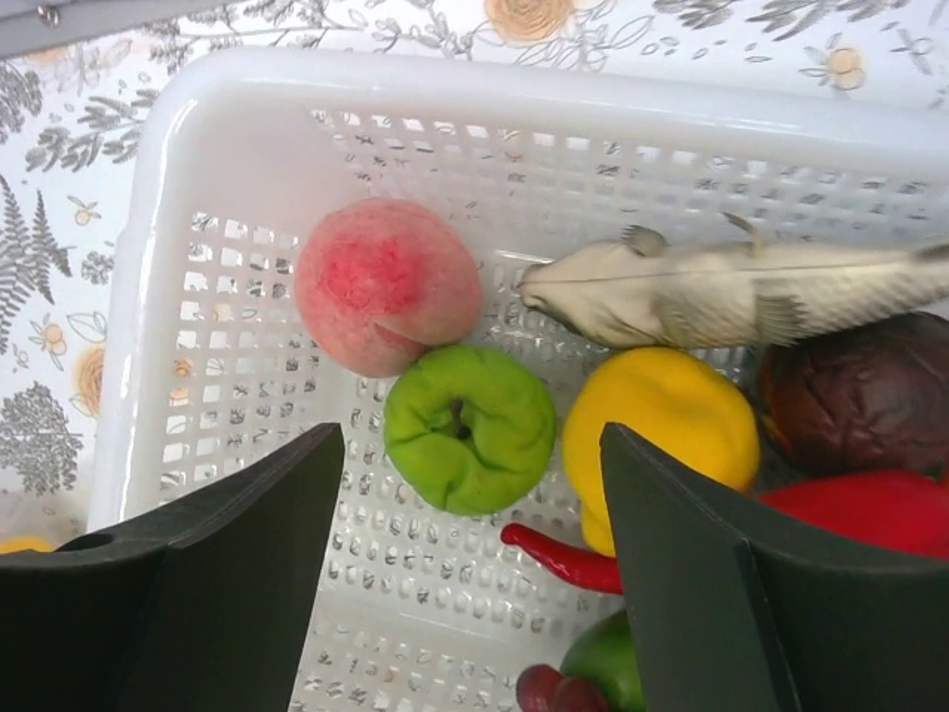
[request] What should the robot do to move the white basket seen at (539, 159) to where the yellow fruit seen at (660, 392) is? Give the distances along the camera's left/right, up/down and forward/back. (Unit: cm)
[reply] right by 4.4 cm, down by 7.6 cm, forward by 1.6 cm
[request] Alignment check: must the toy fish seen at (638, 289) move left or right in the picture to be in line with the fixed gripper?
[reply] left
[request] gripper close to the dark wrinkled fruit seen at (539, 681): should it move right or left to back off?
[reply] left
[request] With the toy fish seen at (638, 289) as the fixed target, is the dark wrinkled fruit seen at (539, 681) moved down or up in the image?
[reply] up
